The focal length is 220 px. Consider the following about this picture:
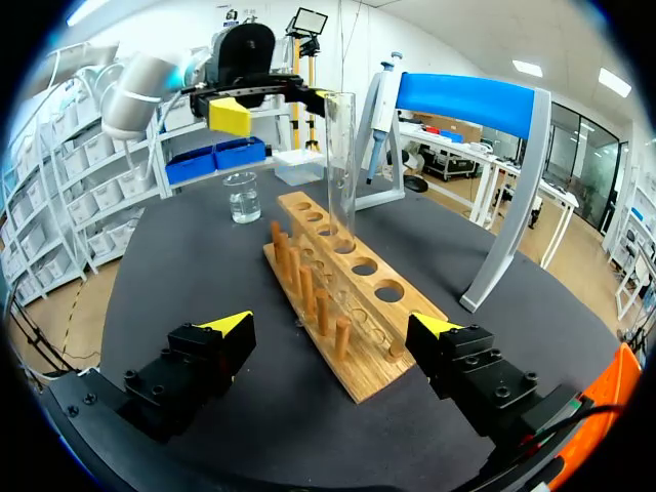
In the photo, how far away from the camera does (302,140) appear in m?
2.211

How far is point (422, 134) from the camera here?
1.693m

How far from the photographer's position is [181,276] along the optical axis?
266 mm

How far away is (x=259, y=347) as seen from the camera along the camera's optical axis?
0.622 feet

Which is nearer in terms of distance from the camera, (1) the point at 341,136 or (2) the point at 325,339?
(1) the point at 341,136

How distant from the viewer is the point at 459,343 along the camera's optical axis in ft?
0.210

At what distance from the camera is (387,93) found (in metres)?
0.259

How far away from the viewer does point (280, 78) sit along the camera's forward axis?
0.188 meters

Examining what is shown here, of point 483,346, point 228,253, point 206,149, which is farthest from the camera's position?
point 206,149

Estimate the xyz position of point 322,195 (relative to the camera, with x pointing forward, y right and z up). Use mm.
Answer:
(484, -23, 100)

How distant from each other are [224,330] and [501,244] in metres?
0.252

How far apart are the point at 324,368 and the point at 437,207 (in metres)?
0.405

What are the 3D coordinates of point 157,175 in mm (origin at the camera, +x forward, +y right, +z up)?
(1246, -1392, 504)

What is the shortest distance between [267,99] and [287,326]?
176.1 centimetres

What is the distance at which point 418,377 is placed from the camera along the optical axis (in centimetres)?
15.9

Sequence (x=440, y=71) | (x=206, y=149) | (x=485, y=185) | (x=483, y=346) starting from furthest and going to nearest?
1. (x=440, y=71)
2. (x=206, y=149)
3. (x=485, y=185)
4. (x=483, y=346)

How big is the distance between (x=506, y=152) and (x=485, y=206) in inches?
163.36

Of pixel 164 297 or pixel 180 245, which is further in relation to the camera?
pixel 180 245

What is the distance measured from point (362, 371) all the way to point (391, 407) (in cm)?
4.4

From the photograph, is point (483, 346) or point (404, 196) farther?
point (404, 196)

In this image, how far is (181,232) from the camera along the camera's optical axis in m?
0.367

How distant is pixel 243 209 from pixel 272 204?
90mm

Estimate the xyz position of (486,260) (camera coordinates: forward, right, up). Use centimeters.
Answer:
(19.6, 17.2, -2.4)
